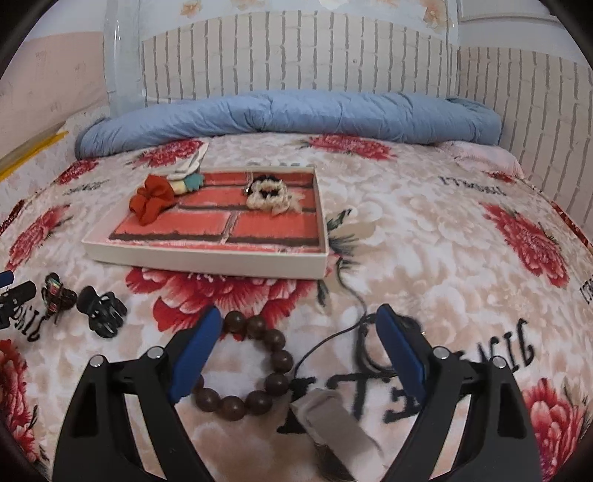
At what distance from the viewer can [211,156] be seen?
54.0 cm

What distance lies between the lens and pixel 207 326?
0.098 meters

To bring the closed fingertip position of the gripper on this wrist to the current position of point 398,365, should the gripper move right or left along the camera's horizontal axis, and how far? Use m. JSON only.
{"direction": "right", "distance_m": 0.042}

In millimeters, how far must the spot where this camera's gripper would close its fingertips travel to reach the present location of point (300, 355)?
70

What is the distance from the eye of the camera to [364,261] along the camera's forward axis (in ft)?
0.850

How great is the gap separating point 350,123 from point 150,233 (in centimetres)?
70.0

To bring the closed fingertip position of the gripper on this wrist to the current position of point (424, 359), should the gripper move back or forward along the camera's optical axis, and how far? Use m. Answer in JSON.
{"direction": "back", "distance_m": 0.062}

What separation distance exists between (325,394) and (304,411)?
0.051ft

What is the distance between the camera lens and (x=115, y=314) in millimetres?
162

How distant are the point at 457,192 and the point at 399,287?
370 mm

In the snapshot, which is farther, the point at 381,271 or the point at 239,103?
the point at 239,103

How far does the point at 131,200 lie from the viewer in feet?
0.960

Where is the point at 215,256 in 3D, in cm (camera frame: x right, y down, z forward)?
(-8.0, 1.3, 21.5)

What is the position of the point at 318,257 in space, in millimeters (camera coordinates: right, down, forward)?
(20, 14, 214)

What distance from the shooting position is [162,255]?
216 mm

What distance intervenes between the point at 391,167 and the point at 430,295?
15.13 inches

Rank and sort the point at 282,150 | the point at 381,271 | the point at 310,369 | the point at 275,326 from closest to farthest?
1. the point at 310,369
2. the point at 275,326
3. the point at 381,271
4. the point at 282,150

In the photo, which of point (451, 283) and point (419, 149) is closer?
point (451, 283)

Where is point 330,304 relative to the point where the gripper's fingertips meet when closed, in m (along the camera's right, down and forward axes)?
(0.031, 0.023, 0.086)

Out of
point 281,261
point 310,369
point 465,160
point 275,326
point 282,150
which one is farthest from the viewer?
point 465,160

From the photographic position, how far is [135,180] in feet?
1.464

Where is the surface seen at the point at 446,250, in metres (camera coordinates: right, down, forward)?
(0.203, 0.010, 0.265)

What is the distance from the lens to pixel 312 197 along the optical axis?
0.370 m

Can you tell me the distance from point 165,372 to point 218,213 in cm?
28.7

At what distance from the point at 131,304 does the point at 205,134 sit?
2.353 ft

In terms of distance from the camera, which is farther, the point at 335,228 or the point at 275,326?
the point at 335,228

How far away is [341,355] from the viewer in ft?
0.561
